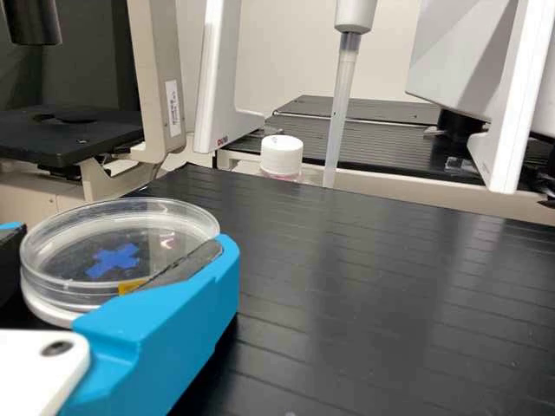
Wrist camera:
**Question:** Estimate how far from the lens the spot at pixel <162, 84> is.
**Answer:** About 342 mm.

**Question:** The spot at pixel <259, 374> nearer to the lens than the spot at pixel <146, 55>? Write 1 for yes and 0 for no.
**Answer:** 1

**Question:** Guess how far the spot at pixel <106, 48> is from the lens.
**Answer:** About 1082 mm.

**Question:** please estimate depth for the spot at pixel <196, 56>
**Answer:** About 1142 mm.

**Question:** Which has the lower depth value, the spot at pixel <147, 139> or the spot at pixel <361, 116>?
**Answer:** The spot at pixel <147, 139>.

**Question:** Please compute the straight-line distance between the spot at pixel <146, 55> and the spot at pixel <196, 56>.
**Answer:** About 880 mm.

